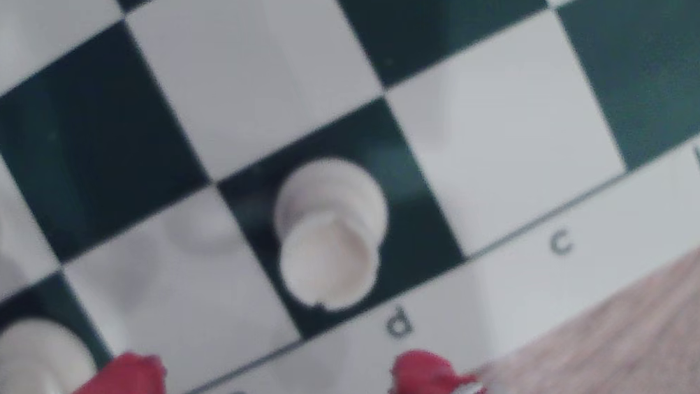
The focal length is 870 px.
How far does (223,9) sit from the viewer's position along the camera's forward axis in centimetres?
15.9

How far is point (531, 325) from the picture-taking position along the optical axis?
0.173 metres

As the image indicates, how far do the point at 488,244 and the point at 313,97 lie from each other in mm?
45

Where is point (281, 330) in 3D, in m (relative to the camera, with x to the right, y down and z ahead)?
(-0.014, 0.027, 0.173)

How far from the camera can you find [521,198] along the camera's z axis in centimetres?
16.8

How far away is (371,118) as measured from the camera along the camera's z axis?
164 millimetres

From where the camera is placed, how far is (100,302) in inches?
6.71

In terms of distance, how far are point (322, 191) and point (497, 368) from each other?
0.187ft

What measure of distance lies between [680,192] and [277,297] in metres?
0.086

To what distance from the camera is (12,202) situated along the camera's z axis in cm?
16.5

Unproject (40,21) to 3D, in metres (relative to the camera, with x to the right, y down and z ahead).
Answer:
(-0.060, -0.035, 0.158)

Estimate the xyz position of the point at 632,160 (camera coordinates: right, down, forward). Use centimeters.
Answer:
(5.7, -0.7, 16.7)

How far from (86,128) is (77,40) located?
18mm

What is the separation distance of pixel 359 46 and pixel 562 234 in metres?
0.055

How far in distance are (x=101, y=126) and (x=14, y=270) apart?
37mm

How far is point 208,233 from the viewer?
0.168 metres

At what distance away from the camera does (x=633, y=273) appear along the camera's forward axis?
0.172 metres

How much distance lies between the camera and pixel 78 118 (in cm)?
16.2
